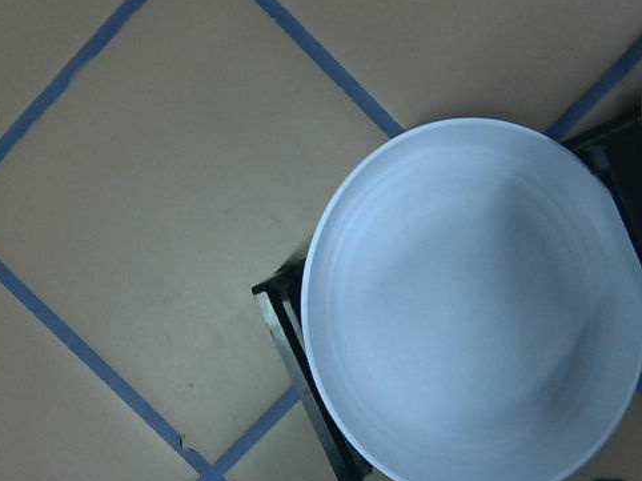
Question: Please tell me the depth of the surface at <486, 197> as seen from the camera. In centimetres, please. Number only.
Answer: 35.3

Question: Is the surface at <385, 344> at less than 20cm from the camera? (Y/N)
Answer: N

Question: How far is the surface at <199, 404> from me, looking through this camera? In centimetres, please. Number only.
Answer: 39.1

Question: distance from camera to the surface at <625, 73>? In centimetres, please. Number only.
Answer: 36.5

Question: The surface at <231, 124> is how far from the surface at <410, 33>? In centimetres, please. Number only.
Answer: 12.0

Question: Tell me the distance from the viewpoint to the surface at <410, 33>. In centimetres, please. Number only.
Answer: 37.2

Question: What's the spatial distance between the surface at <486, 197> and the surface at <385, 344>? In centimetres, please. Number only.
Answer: 10.3

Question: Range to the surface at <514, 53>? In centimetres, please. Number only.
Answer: 36.9

